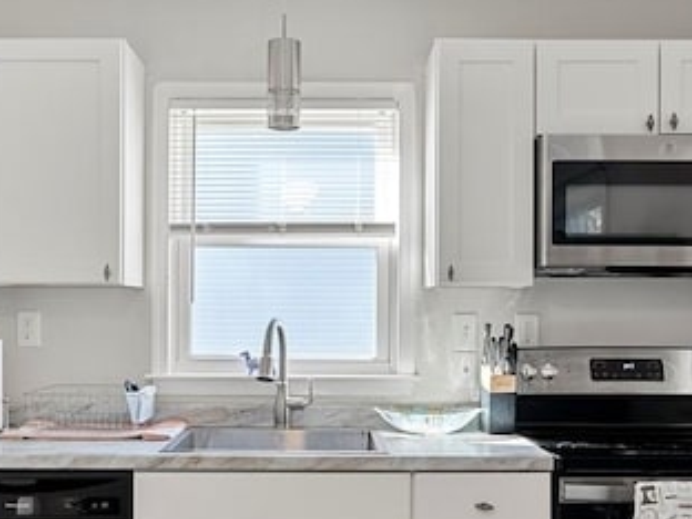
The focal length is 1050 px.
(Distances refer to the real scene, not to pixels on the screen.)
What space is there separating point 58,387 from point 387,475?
1256 millimetres

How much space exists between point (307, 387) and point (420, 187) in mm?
736

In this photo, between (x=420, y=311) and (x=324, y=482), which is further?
(x=420, y=311)

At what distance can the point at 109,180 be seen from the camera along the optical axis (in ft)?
9.94

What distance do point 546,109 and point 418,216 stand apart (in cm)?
55

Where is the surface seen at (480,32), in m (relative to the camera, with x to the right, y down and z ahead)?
(0.43, -0.73, 3.43)

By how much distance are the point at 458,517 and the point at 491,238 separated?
84cm

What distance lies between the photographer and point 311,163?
3.41 metres

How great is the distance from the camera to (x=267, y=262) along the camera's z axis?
3406 millimetres

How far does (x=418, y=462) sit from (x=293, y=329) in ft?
2.90

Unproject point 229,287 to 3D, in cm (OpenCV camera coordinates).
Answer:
(-38, 9, 339)

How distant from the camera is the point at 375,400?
131 inches

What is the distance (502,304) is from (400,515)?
3.18 feet

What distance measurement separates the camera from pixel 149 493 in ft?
8.62

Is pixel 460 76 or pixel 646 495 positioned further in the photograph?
pixel 460 76

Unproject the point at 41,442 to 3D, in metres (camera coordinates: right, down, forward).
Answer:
(-0.85, 0.51, 2.86)

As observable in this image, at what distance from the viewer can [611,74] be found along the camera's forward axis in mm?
3074

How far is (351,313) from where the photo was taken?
3395mm

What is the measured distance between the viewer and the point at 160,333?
3352 mm

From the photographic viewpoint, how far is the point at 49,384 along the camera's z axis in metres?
3.34

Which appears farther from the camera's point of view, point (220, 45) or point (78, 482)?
point (220, 45)
